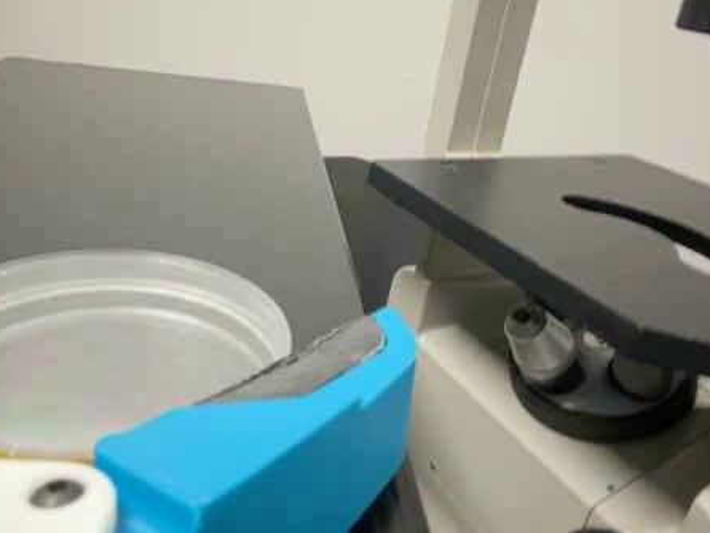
- If I'm looking through this camera, how far away is the point at (476, 484)?
- 327 mm
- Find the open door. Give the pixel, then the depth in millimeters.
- not in this picture
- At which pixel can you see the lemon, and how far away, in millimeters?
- not in this picture
